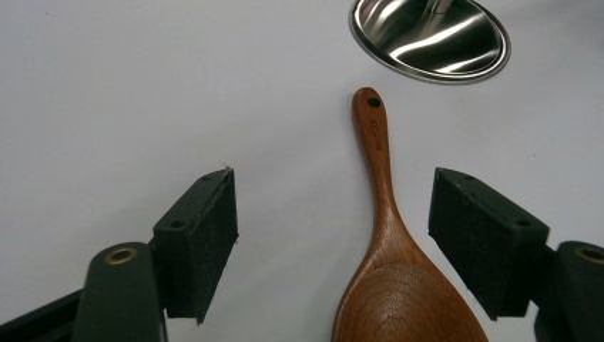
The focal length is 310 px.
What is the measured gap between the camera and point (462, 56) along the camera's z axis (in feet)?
0.868

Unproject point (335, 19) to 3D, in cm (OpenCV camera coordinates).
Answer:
(3.1, -14.3, 28.9)

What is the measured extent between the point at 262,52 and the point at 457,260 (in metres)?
0.225

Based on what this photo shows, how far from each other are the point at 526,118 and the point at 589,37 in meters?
0.146

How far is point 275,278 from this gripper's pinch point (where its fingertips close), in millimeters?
75

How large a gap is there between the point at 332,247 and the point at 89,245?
133mm

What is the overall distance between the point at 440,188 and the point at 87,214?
185 millimetres

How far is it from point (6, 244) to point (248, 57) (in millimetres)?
196

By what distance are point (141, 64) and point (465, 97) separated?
0.843 feet

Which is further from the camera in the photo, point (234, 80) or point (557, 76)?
point (557, 76)

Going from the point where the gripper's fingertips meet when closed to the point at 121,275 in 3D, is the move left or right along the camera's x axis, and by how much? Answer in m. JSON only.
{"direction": "left", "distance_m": 0.045}

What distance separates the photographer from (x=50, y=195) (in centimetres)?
18.1

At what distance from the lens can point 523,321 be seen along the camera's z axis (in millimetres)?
159

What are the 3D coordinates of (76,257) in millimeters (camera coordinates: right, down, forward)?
(-120, 46, 163)

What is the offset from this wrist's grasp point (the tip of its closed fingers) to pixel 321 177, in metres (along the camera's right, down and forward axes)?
(0.003, -0.004, 0.085)

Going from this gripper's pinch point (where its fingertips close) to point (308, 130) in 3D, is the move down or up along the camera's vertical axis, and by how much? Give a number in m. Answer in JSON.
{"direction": "up", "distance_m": 0.036}

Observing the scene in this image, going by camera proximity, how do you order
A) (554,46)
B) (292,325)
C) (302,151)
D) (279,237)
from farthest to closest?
(554,46) > (302,151) > (279,237) > (292,325)

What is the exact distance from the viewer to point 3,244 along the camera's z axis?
165mm

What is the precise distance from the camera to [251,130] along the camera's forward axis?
215 mm

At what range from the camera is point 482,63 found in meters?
0.262

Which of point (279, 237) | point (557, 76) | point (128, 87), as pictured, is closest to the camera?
point (279, 237)

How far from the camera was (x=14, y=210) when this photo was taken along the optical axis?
175 millimetres

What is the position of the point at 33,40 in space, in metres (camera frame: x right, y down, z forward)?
(-0.217, -0.106, 0.249)

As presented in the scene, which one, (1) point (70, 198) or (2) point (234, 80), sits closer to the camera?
(1) point (70, 198)

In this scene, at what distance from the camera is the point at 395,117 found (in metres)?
0.230

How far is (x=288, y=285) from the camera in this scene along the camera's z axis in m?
0.163

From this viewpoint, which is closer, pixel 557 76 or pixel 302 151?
pixel 302 151
